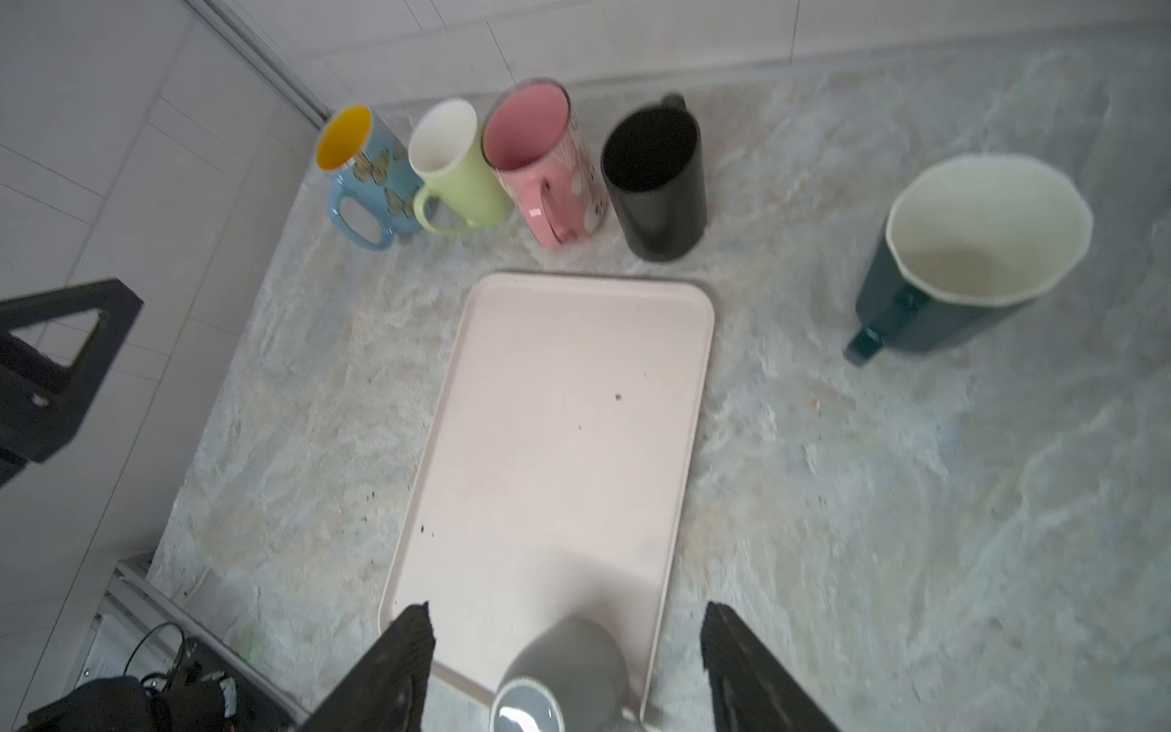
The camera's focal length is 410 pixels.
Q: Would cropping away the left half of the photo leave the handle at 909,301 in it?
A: yes
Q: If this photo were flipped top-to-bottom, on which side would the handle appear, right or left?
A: right
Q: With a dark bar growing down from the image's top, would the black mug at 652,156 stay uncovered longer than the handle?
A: no
